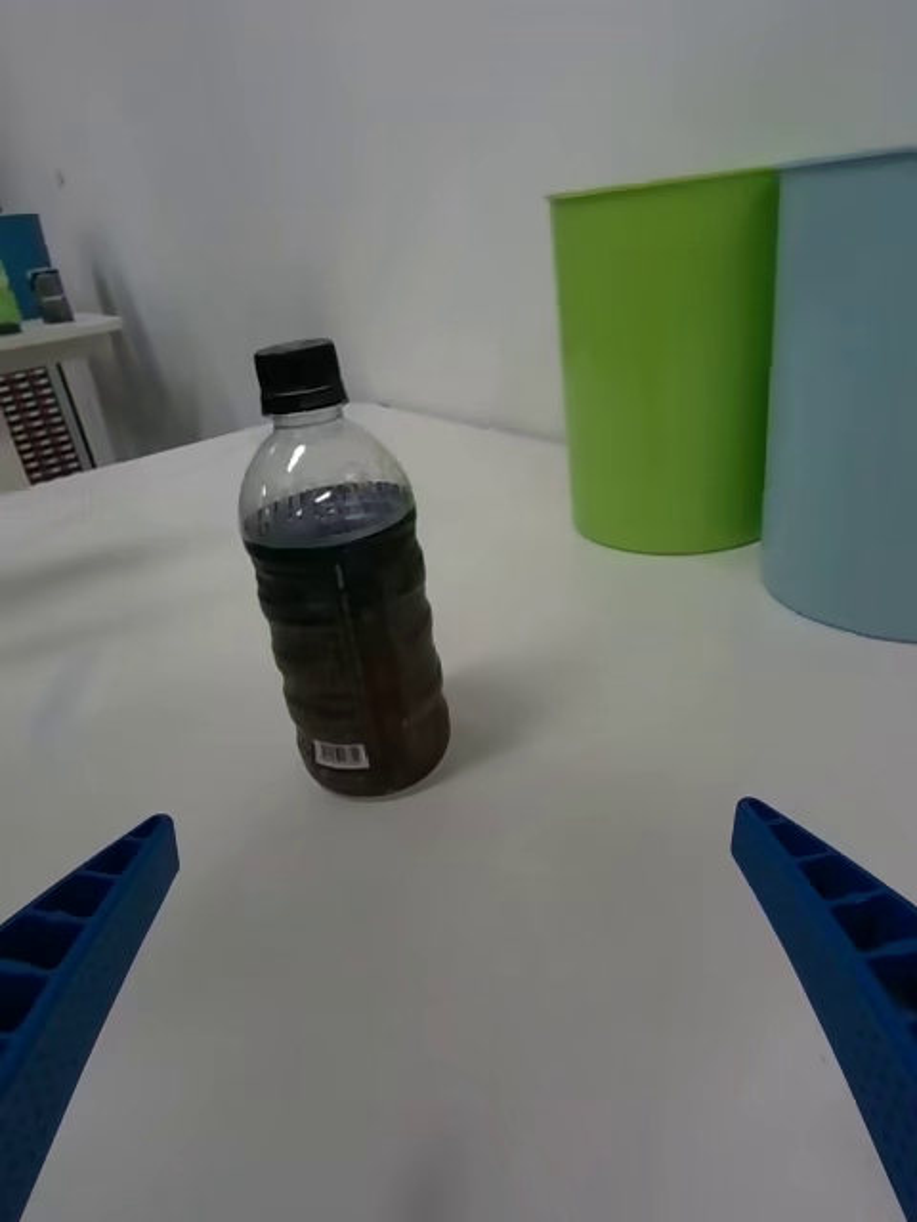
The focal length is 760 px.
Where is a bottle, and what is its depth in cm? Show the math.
Pixel: (348, 592)
Edge pixels: (281, 345), (401, 791)
Span in the image = sqrt((401 - 281)**2 + (791 - 345)**2) = 462 px
True span ~ 18.3 cm
Distance = focal length * true span / span in the image = 760 * 18.3 / 462 = 30.1 cm
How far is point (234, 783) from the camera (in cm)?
34.4
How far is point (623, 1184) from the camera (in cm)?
18.4
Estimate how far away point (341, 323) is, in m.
1.019
